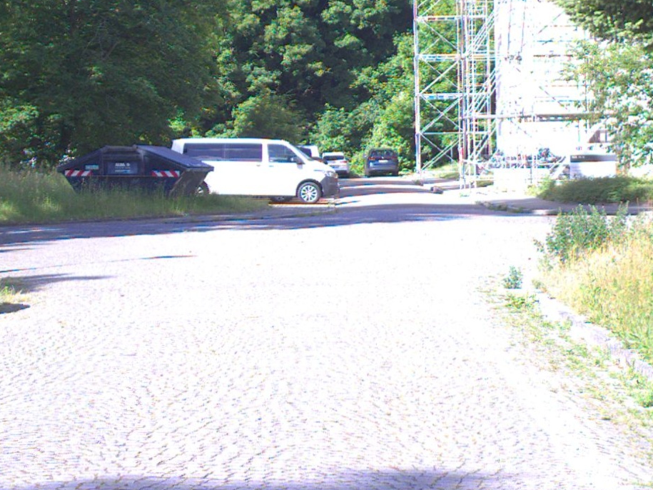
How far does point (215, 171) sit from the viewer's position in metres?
60.6

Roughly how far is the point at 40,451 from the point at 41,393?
3.20 m

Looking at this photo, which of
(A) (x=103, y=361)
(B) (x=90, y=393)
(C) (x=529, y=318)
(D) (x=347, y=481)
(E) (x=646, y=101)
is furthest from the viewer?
(E) (x=646, y=101)

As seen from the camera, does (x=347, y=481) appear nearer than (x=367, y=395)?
Yes

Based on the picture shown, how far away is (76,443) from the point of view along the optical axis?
41.3 ft

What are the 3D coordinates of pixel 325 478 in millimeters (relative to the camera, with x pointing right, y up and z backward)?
(-2, -1074, -11363)

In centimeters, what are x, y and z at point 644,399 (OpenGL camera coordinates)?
(203, -98, -1559)

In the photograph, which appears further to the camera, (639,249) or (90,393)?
(639,249)

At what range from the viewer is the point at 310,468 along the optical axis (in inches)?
458

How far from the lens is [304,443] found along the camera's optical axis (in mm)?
12665

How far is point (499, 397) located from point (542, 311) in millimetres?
8757

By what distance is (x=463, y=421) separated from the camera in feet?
45.9

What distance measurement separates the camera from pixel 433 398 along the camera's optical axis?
15.1 metres

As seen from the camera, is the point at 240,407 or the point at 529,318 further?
the point at 529,318

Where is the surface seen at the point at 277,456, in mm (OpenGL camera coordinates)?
(-240, -1031, -12035)

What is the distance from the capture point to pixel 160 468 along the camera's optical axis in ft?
38.5

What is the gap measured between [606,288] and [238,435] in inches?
415

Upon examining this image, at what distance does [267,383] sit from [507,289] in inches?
443

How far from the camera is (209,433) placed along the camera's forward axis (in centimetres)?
1294

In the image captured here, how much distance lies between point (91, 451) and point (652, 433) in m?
3.44

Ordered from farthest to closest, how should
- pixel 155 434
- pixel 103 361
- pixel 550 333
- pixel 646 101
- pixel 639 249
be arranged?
1. pixel 646 101
2. pixel 639 249
3. pixel 550 333
4. pixel 103 361
5. pixel 155 434

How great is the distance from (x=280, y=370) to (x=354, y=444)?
4.25 meters

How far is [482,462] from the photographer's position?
12214 mm
